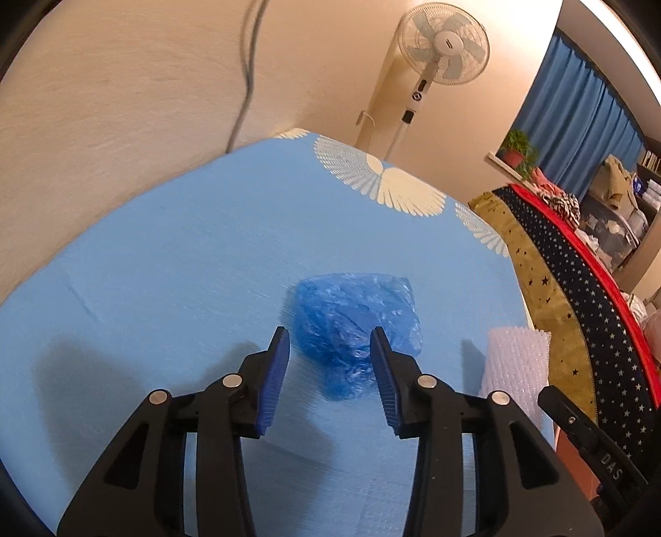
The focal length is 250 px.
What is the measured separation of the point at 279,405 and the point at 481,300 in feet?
0.82

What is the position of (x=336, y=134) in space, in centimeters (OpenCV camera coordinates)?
(2.1, -49.5, 84.0)

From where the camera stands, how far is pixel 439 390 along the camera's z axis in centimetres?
7.2

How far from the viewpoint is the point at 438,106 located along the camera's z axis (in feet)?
3.64

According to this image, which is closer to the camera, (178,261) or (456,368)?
(178,261)

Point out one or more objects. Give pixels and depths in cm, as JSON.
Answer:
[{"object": "crumpled blue plastic bag", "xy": [355, 326], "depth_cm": 15.0}, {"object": "blue table cover", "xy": [173, 264], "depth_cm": 15.3}]

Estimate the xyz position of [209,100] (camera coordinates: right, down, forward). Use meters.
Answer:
(-0.130, -0.181, 0.205)

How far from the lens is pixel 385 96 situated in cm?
117.0

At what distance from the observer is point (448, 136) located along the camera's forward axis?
1.21 m

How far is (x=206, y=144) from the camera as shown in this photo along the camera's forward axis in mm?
248

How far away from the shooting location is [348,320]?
0.499ft

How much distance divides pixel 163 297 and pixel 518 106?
1.74 metres

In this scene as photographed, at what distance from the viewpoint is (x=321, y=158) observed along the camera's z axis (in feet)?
1.28

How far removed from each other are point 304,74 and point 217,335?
44.7 cm

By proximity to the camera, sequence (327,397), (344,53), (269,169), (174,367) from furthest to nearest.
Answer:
1. (344,53)
2. (269,169)
3. (327,397)
4. (174,367)

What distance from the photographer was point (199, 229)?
0.18m

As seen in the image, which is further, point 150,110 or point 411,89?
point 411,89

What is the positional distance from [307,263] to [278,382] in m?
0.12
